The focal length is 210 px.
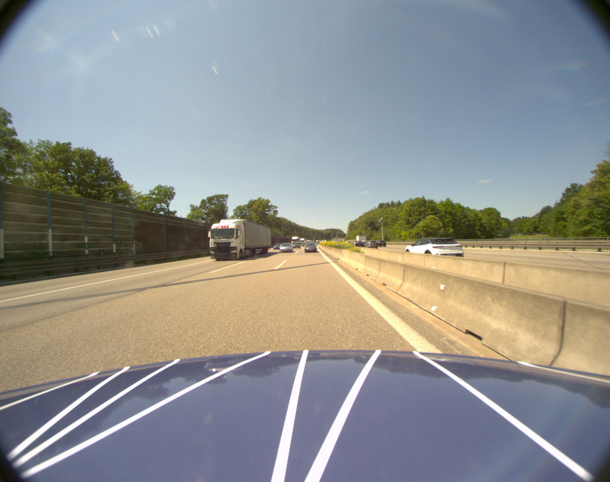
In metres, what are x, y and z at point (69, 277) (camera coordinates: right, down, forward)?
(-13.04, 1.89, 11.79)

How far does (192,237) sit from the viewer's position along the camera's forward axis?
91.5 ft

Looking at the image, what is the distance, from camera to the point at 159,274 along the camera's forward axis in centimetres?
1252

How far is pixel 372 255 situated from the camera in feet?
51.3

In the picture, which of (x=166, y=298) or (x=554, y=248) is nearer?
(x=166, y=298)

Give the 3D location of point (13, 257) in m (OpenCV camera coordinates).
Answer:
(-15.11, 0.73, 11.07)

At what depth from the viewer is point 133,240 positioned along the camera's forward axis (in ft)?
61.1

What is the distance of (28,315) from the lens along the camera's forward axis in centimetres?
557

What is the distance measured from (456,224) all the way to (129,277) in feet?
285

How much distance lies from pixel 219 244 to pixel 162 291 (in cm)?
1174

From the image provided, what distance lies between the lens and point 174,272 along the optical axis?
13.3 meters

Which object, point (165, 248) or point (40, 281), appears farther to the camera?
point (165, 248)

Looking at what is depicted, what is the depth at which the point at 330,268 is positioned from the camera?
13.0 metres

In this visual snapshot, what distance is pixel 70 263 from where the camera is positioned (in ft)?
41.0

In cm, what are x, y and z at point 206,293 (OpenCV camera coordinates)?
(-344, 173, 739)

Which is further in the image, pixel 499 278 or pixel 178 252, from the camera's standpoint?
pixel 178 252

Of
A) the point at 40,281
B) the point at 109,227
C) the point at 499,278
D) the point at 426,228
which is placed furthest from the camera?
the point at 426,228

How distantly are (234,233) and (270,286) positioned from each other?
13364 millimetres

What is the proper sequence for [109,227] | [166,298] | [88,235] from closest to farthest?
[166,298]
[88,235]
[109,227]

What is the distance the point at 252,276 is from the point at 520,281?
968 centimetres

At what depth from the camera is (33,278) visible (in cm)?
1168

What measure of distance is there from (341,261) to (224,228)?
11092 millimetres

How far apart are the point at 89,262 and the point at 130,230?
14.2 feet
